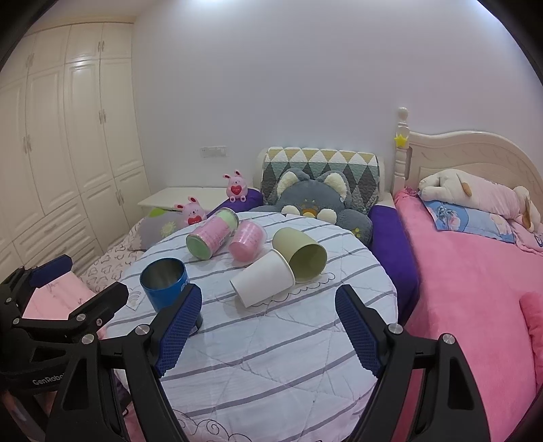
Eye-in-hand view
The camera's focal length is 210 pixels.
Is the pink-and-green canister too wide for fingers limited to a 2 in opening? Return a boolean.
true
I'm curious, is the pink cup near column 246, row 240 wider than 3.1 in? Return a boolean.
false
